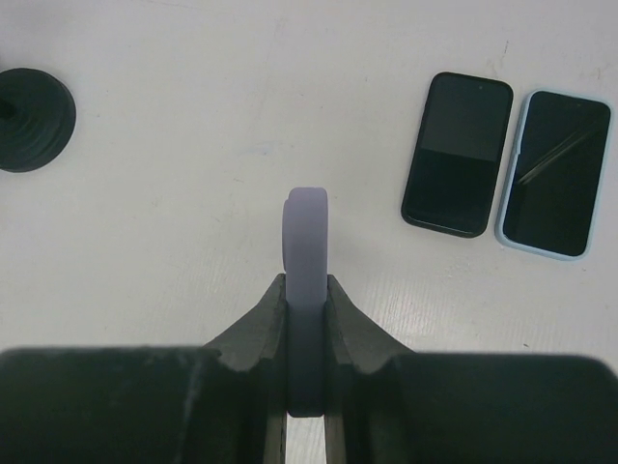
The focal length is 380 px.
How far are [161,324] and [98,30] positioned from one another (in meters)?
0.329

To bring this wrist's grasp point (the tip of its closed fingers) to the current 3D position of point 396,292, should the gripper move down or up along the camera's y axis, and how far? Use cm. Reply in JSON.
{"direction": "down", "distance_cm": 3.1}

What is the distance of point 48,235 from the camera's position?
376mm

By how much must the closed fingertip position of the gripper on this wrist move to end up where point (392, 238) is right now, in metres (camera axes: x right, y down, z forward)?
(0.076, -0.017, 0.193)

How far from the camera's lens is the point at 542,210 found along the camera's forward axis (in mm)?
324

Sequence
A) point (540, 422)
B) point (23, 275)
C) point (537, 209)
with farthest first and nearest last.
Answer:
point (23, 275) > point (537, 209) > point (540, 422)

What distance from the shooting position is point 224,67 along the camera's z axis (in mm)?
388

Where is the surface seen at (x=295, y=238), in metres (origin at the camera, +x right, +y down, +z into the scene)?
(-0.004, 0.000, 0.115)

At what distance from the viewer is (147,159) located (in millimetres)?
379

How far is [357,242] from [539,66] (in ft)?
0.798

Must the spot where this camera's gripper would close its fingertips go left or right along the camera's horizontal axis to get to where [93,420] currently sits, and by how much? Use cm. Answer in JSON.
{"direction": "left", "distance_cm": 1.6}

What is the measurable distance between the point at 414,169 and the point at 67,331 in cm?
36.2

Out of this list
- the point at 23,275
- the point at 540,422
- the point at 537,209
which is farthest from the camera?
the point at 23,275

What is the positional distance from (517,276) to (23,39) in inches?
22.44

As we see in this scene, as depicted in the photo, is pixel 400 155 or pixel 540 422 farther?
pixel 400 155

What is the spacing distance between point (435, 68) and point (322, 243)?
324 mm

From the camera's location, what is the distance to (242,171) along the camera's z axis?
367mm

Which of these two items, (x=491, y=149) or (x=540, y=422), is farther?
(x=491, y=149)

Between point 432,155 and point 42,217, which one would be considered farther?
point 42,217

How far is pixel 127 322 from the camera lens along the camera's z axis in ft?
1.158

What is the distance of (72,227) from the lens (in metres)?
0.375

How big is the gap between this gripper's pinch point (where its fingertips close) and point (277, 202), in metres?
0.217

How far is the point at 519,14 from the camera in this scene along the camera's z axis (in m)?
0.367

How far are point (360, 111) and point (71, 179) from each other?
0.988ft

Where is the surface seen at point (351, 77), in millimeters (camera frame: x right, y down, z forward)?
(41, -158, 373)

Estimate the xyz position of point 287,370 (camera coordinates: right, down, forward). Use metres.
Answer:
(-0.007, 0.039, 0.109)

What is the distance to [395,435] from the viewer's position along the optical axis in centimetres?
3.8
